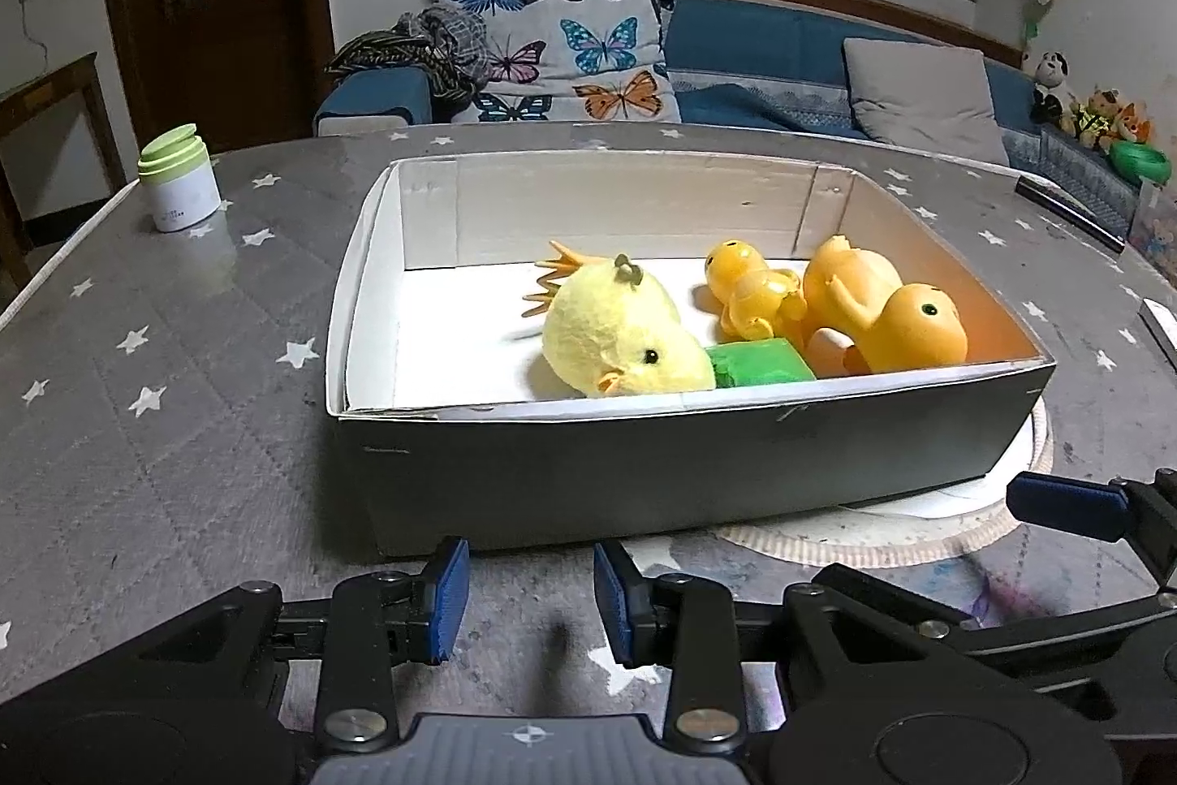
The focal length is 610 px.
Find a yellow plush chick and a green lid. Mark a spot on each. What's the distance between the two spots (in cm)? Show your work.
Yellow plush chick: at (622, 339), depth ≈ 21.7 cm
Green lid: at (172, 149), depth ≈ 38.0 cm
Offset in the image plane ≈ 36.1 cm
Depth offset = 38.0 - 21.7 = 16.3 cm
Distance = sqrt(offset in the image plane^2 + depth offset^2) = sqrt(36.1^2 + 16.3^2) = 39.6 cm
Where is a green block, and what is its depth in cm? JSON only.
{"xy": [764, 364], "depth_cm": 23.8}
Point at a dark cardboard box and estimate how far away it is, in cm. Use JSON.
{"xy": [674, 461], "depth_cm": 17.8}
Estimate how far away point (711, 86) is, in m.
1.615
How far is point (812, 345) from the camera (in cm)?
25.8
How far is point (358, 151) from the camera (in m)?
0.509
